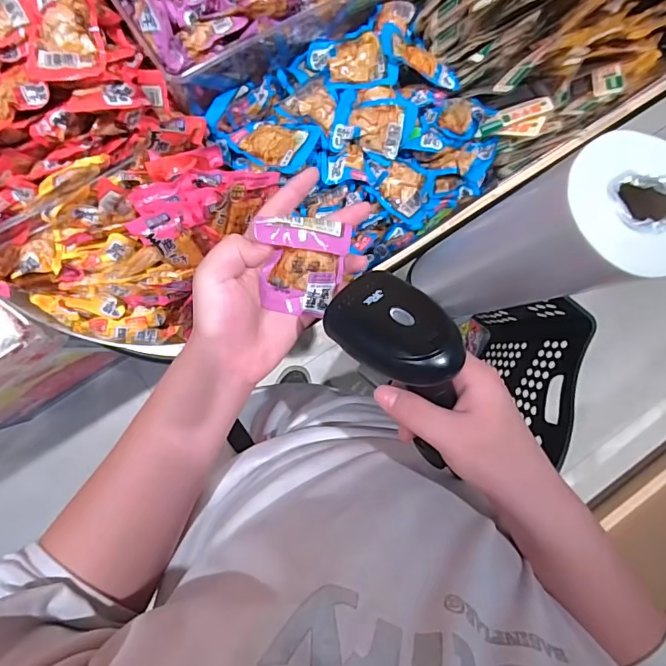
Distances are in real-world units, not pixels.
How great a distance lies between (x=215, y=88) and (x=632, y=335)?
168.6 centimetres

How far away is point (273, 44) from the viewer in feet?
1.74

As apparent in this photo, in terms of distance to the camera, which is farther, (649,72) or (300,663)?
(649,72)

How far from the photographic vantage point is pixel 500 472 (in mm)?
288

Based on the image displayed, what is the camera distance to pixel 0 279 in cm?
49.5

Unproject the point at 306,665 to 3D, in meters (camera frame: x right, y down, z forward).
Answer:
(-0.011, 0.135, 0.188)

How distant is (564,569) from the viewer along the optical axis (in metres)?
0.29

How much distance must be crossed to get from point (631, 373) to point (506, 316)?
0.65 m

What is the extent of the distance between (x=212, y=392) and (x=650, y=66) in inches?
28.21

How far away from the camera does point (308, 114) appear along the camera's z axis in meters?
0.51

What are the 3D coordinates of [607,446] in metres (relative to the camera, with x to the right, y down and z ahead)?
(0.987, 0.407, 1.663)

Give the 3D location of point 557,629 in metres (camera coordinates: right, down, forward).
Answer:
(0.131, 0.173, 0.270)

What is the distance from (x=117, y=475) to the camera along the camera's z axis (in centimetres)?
33.4

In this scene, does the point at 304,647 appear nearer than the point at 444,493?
Yes

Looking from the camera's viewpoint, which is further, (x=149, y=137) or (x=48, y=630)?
(x=149, y=137)

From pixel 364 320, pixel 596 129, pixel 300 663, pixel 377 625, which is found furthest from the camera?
pixel 596 129

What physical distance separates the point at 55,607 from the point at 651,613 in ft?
1.29

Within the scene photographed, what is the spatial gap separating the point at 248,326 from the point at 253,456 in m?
0.14

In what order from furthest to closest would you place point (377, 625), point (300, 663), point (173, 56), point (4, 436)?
point (4, 436) > point (173, 56) > point (377, 625) > point (300, 663)

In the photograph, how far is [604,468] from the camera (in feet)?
5.41

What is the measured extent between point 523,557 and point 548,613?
48mm

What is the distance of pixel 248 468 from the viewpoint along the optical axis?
406 mm

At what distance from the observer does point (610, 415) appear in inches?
65.85
